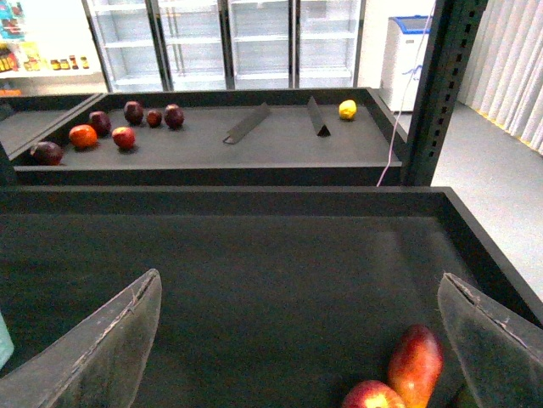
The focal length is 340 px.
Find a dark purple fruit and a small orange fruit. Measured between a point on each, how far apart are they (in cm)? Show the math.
Dark purple fruit: at (47, 153), depth ~ 103.6 cm
Small orange fruit: at (83, 136), depth ~ 117.3 cm
Difference in the image plane ~ 8.8 cm
Depth difference = 117.3 - 103.6 = 13.7 cm
Distance = sqrt(difference in the image plane**2 + depth difference**2) = sqrt(8.8**2 + 13.7**2) = 16.3 cm
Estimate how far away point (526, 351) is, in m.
0.069
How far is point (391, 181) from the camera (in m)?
0.880
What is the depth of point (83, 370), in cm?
6.4
